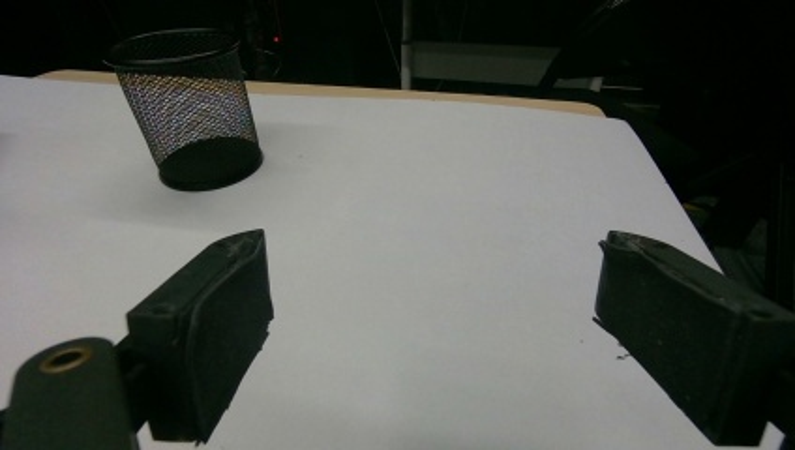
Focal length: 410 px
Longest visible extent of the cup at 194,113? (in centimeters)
12.7 centimeters or so.
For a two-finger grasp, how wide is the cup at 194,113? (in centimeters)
I'd say 7.5 centimeters.
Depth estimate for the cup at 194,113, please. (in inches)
Its depth is about 11.0 inches.
